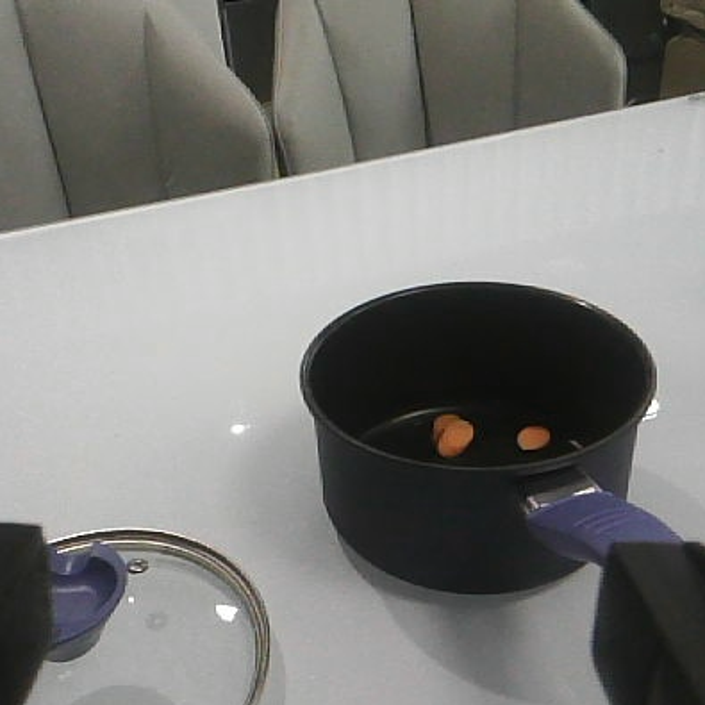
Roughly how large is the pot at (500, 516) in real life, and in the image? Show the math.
Real size: about 14.7 cm
Edges: (320, 457), (641, 417)
Size in pixels = sqrt((641 - 320)^2 + (457 - 417)^2) = 323 px
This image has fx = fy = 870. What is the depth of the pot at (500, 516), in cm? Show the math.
Depth = focal length * real size / size in pixels = 870 * 14.7 / 323 = 39.6 cm
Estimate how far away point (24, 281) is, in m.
0.751
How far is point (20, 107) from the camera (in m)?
1.065
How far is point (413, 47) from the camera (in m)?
1.195
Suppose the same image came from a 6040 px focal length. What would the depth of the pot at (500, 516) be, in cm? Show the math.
Depth = focal length * real size / size in pixels = 6040 * 14.7 / 323 = 274.9 cm
